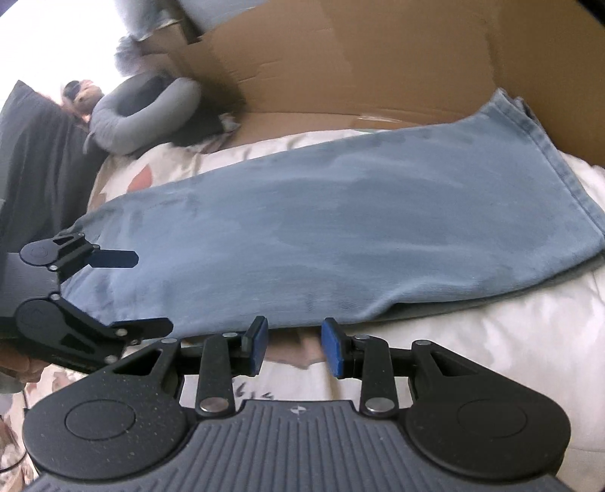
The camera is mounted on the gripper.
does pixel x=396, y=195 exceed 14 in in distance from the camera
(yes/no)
no
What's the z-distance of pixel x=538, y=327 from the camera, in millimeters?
144
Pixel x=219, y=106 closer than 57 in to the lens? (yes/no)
yes
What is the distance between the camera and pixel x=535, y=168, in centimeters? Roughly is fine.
20
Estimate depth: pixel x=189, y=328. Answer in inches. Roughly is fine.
11
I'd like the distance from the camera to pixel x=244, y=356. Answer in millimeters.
93
